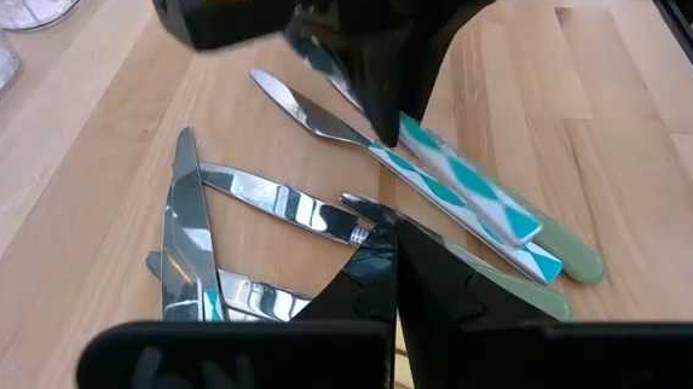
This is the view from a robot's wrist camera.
Prompt: How far away does the pale bluish handle at (540, 266) sit from the point where this was shot?
A) 0.044 m
B) 0.191 m
C) 0.021 m
D) 0.091 m
Response: B) 0.191 m

Prompt: Before grasping the pale bluish handle at (540, 266), does the gripper need to go left?
A) No
B) Yes
Response: A) No

Prompt: Up or down, and how much, to bring the fingers in line with the pale bluish handle at (540, 266) in the wrist camera picture?
A) up 0.052 m
B) down 0.052 m
Response: B) down 0.052 m

